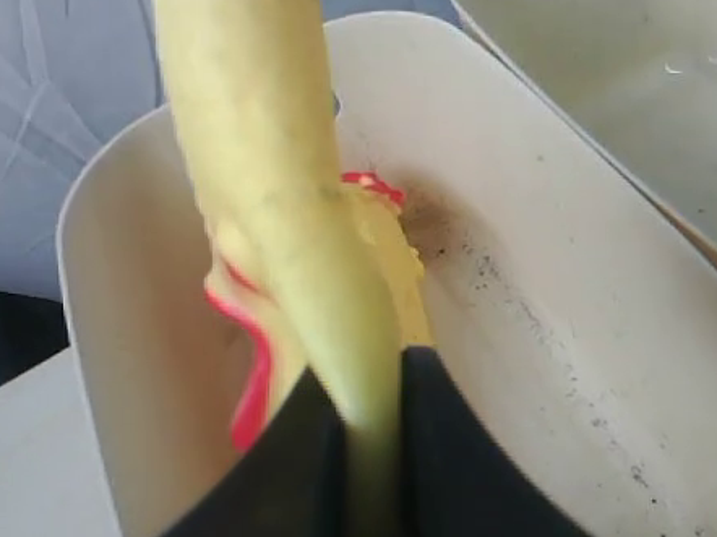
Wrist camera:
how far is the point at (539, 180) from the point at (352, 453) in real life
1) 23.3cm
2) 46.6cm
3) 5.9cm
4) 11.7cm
1) 23.3cm
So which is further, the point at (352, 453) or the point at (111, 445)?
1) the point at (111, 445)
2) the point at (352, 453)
1) the point at (111, 445)
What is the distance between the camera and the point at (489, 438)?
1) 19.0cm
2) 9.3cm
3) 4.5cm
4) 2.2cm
2) 9.3cm
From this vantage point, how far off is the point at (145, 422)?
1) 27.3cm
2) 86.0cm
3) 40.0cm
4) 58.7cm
1) 27.3cm
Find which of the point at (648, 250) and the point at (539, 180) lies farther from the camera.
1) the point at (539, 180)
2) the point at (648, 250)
1) the point at (539, 180)
